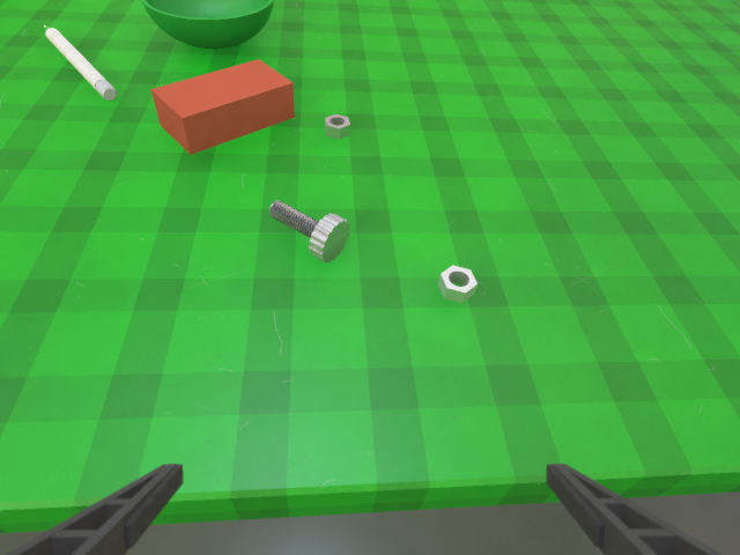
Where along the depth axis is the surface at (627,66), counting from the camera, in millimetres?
Around 444 mm.
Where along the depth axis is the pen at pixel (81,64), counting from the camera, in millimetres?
Around 353 mm.
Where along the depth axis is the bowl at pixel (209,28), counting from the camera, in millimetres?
Around 368 mm.
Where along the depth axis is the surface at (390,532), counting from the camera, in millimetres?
Around 771 mm.
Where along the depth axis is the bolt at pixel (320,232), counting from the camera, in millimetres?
Around 238 mm.
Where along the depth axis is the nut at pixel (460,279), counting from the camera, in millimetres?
Around 248 mm.
